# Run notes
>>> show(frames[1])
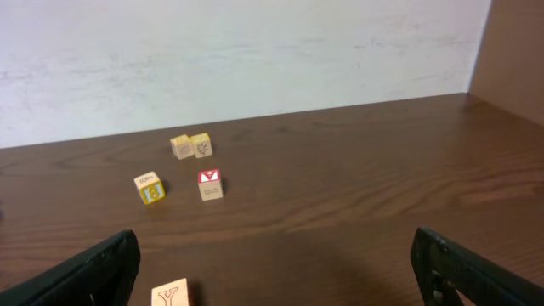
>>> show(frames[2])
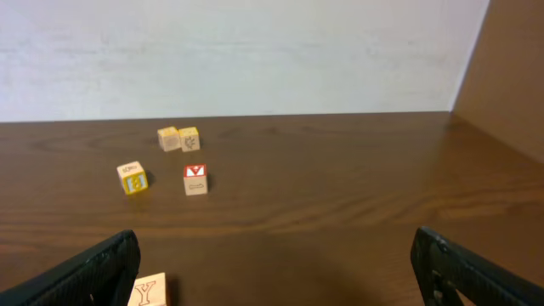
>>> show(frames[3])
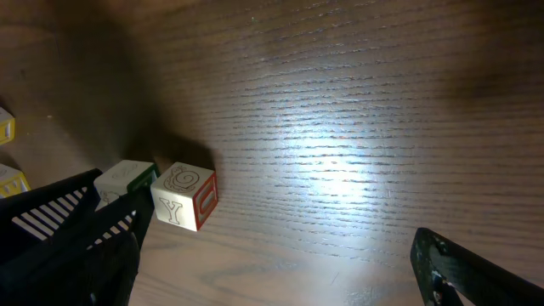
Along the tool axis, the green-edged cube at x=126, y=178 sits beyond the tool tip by 8.8 centimeters.
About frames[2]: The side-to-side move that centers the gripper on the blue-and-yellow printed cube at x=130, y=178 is 18.7 centimeters to the left.
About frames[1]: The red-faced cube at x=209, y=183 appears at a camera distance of 37.0 centimeters.
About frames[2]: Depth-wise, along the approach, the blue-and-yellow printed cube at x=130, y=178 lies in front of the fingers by 24.5 centimeters.
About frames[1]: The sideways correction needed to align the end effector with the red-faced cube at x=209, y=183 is 8.2 centimeters to the left.
